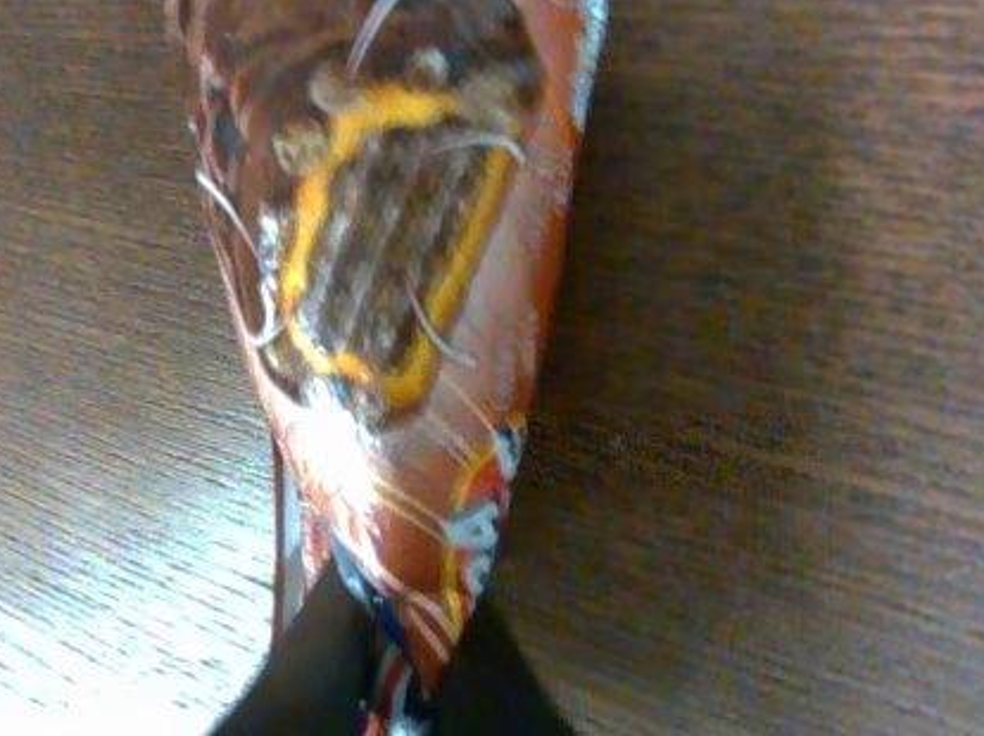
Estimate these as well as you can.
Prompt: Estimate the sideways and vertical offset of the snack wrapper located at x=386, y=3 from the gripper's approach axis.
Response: 0.1 cm to the left, 6.7 cm up

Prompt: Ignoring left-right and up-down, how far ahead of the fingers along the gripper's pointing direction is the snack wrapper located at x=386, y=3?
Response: 0.6 cm

